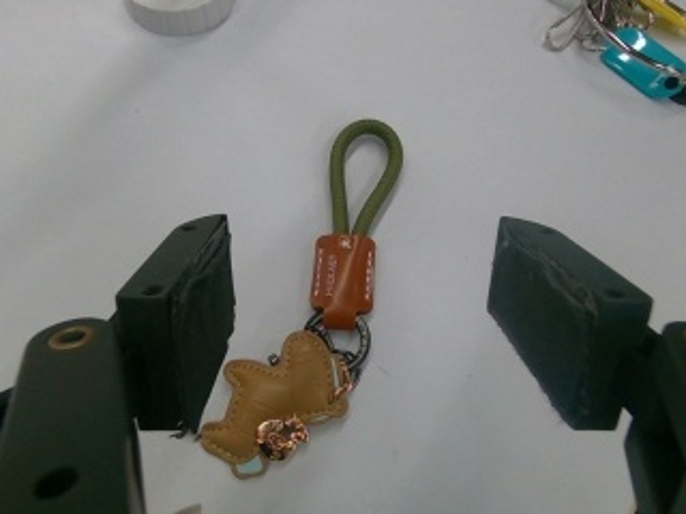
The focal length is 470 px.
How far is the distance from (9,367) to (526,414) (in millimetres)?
204

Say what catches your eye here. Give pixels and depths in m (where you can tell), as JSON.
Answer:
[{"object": "keychain", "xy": [335, 322], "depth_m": 0.187}, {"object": "key ring", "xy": [648, 37]}]

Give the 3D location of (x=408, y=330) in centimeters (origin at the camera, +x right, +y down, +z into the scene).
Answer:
(2.7, 3.1, 19.7)

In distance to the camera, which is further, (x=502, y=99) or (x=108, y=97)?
(x=502, y=99)

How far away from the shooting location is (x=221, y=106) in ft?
0.759

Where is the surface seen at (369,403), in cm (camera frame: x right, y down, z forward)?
(1.1, 5.8, 18.4)

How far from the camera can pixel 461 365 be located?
0.194 m

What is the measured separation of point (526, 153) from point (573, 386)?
182 millimetres

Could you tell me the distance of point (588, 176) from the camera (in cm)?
23.7

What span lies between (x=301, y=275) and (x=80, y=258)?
0.308 feet

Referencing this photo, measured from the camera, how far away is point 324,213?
8.44 inches

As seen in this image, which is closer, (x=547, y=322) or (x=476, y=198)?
(x=547, y=322)

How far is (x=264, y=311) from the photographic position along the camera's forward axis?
0.194 metres

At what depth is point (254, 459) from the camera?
6.67 inches

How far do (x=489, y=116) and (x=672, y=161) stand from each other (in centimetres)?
9.9

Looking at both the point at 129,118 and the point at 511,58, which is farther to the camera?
the point at 511,58

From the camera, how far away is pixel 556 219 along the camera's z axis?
0.739 feet

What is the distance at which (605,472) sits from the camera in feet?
0.601
